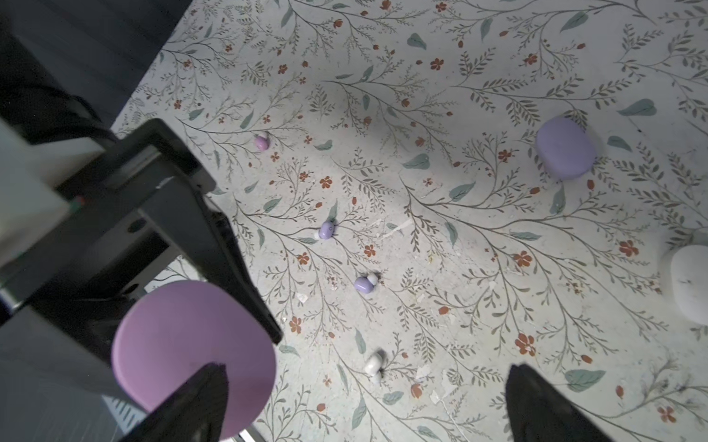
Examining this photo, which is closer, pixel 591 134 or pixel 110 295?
pixel 110 295

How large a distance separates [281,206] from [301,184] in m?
0.039

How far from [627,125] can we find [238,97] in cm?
51.0

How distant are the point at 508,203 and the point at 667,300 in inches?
5.93

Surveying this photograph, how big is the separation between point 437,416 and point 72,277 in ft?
1.019

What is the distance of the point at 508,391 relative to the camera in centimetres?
9.6

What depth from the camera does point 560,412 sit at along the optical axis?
72 mm

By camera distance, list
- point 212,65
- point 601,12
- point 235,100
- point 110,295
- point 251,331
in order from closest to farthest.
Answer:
point 251,331 → point 110,295 → point 601,12 → point 235,100 → point 212,65

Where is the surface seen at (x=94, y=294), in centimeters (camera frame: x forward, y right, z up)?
(15.1, -11.7, -3.1)

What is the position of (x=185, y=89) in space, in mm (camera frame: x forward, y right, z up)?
(551, -291, 215)

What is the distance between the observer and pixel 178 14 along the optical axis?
0.637 meters

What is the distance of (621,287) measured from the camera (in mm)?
278

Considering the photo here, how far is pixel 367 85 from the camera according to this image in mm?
419

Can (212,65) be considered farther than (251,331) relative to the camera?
Yes

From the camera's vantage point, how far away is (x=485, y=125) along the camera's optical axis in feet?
1.149

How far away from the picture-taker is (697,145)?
0.901 feet

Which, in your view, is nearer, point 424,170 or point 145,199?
point 145,199

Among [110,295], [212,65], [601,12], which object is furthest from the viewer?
[212,65]

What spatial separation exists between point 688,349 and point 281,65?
21.98 inches

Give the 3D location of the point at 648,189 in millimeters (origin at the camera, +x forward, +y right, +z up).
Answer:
(283, 280, 28)

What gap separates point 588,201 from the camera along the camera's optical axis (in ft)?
0.982

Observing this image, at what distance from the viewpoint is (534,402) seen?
0.080 m

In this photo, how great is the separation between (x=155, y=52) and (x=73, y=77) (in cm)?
14.5
